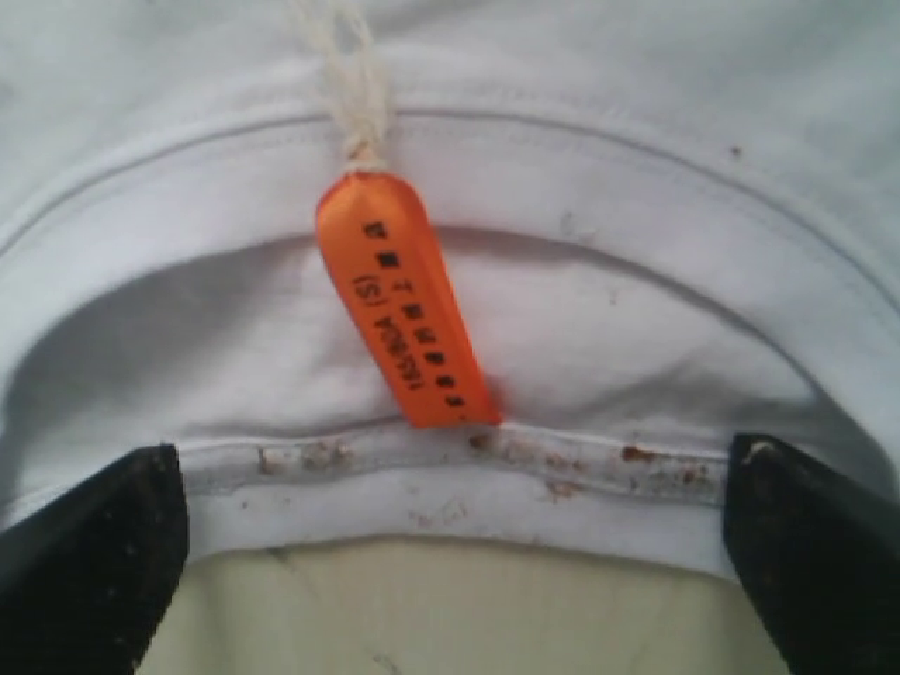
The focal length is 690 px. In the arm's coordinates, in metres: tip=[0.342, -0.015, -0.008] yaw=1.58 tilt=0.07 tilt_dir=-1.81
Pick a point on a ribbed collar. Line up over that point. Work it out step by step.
Ribbed collar: pixel (464, 492)
Where the gripper would land: (459, 464)
Gap right in the picture: about 0.001 m
Gap up in the picture: about -0.007 m
Picture right, in the arm's axes = (cos(yaw), sin(yaw)) = (cos(1.58), sin(1.58)) = (-0.009, 1.000)
Picture up, in the arm's axes = (-sin(yaw), cos(yaw)) = (-1.000, -0.009)
Move = gap right * picture right + gap up * picture up = 0.001 * (-0.009, 1.000) + (-0.007) * (-1.000, -0.009) = (0.007, 0.001) m
Target = tip + move = (0.342, -0.015) + (0.007, 0.001) = (0.349, -0.014) m
Distance to move = sqrt(0.007^2 + 0.001^2) = 0.007 m
Lined up before moving (within 0.02 m)? 0.007 < 0.02, so yes
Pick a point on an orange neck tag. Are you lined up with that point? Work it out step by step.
Orange neck tag: pixel (405, 301)
Where the gripper would land: (459, 464)
Gap right in the picture: about -0.008 m
Gap up in the picture: about 0.036 m
Picture right, in the arm's axes = (cos(yaw), sin(yaw)) = (cos(1.58), sin(1.58)) = (-0.009, 1.000)
Picture up, in the arm's axes = (-sin(yaw), cos(yaw)) = (-1.000, -0.009)
Move = gap right * picture right + gap up * picture up = -0.008 * (-0.009, 1.000) + 0.036 * (-1.000, -0.009) = (-0.036, -0.008) m
Target = tip + move = (0.342, -0.015) + (-0.036, -0.008) = (0.306, -0.023) m
Distance to move = sqrt((-0.036)^2 + (-0.008)^2) = 0.037 m
Lined up (within 0.02 m)? 0.037 >= 0.02, so no
